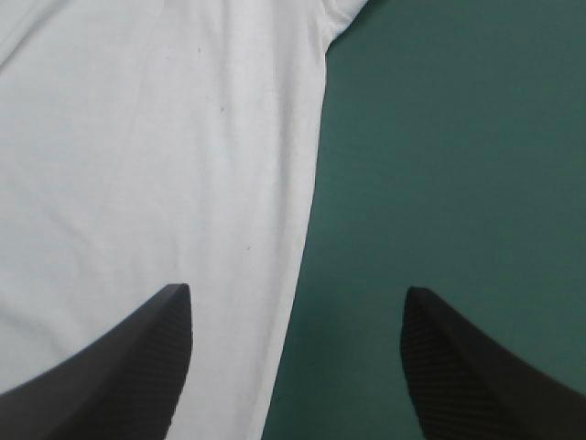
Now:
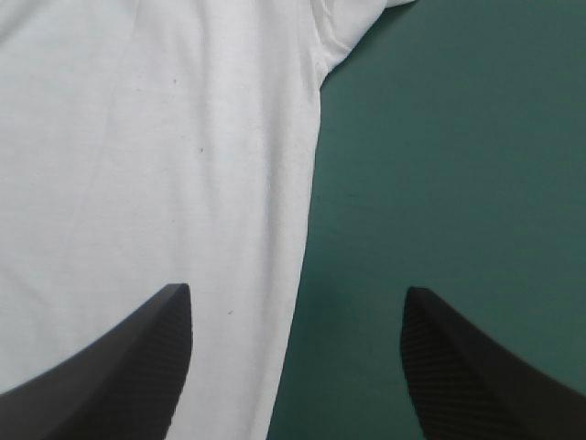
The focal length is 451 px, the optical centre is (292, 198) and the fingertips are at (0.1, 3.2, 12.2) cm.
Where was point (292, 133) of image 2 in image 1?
[301, 91]
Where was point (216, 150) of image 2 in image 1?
[235, 109]
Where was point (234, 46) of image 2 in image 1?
[251, 18]
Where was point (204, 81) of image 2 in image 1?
[225, 48]
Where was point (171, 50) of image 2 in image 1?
[196, 23]
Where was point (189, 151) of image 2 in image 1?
[212, 111]
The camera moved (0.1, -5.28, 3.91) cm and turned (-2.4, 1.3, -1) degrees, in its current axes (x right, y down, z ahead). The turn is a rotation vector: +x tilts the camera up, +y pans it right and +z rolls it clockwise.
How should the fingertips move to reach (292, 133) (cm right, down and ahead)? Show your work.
Same point in image 1: (301, 91)
Lens distortion: small
Corrected for the turn = (301, 91) rotated by (2.4, -1.3, 1) degrees = (293, 71)
Disparity in y = 71 - 133 = -62 px
Pixels from centre = 71 - 198 = -127 px
Depth = (focal length * move down - pixels from centre * move ahead) / disparity = (451 * (-5.28) - (-127) * 3.91) / (-62) = (-2381.28 - (-496.57)) / (-62) = -1884.71 / (-62) = 30.4 cm
Right of the camera = (x - centre x) * depth / focal length = (292 - 292) * 30.4 / 451 = 0.0 cm
Down from the camera = (y - centre y) * depth / focal length = (133 - 198) * 30.4 / 451 = -4.4 cm
Offset = (right, down, depth) - fingertips = (0.0, -4.4, 30.4) - (0.1, 3.2, 12.2) = (-0.1, -7.6, 18.2) cm
Between the fingers? no
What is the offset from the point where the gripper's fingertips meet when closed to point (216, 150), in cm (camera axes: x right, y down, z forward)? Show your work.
Same point in image 1: (235, 109)
Lens distortion: small
Corrected for the turn = (235, 109) rotated by (2.4, -1.3, 1) degrees = (226, 88)
Disparity in y = 88 - 150 = -62 px
Pixels from centre = 88 - 198 = -110 px
Depth = (focal length * move down - pixels from centre * move ahead) / disparity = (451 * (-5.28) - (-110) * 3.91) / (-62) = (-2381.28 - (-430.1)) / (-62) = -1951.18 / (-62) = 31.5 cm
Right of the camera = (x - centre x) * depth / focal length = (216 - 292) * 31.5 / 451 = -5.3 cm
Down from the camera = (y - centre y) * depth / focal length = (150 - 198) * 31.5 / 451 = -3.4 cm
Offset = (right, down, depth) - fingertips = (-5.3, -3.4, 31.5) - (0.1, 3.2, 12.2) = (-5.4, -6.6, 19.3) cm
Between the fingers? no
